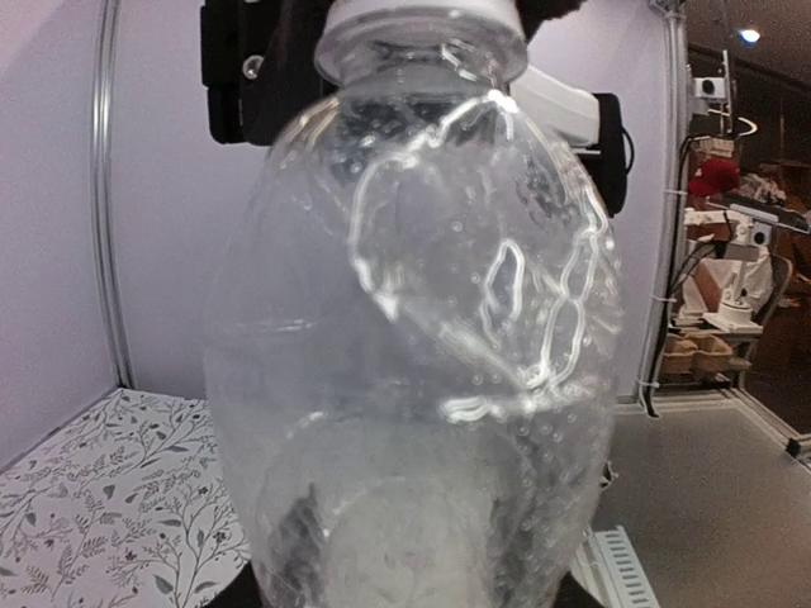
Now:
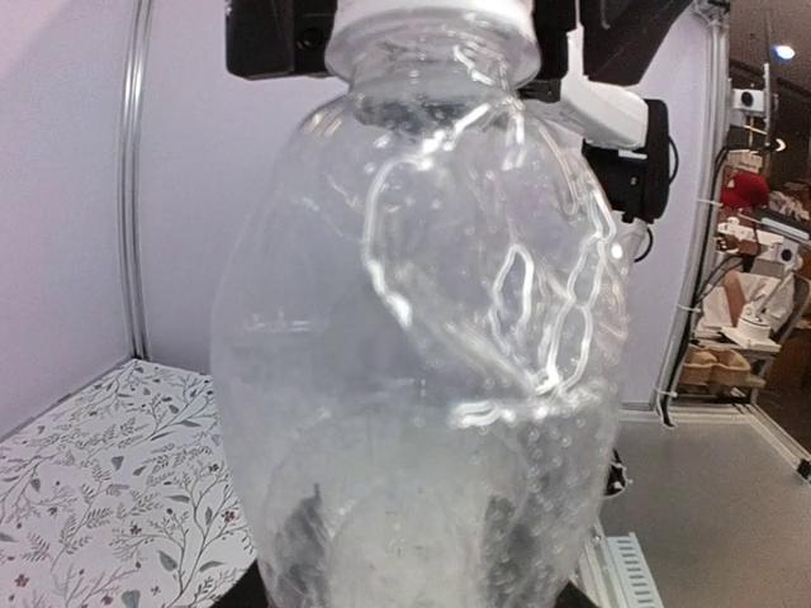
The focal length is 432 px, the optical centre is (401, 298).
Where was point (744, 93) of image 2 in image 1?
[705, 81]
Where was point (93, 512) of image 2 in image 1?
[88, 541]
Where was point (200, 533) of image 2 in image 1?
[193, 556]
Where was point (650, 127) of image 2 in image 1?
[602, 122]
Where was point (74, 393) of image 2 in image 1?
[63, 426]
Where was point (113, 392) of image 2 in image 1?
[101, 422]
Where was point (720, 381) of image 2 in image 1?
[703, 368]
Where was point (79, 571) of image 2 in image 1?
[78, 600]
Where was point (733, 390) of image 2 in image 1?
[717, 376]
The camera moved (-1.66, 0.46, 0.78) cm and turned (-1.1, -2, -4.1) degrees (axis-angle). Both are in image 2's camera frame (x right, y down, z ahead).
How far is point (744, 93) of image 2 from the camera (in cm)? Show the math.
Same point in image 1: (705, 81)
Lens distortion: too large to triangulate
Depth by eye ≈ 49.4 cm
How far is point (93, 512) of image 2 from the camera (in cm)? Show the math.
Same point in image 1: (88, 541)
Lens distortion: too large to triangulate
Depth by eye ≈ 35.4 cm
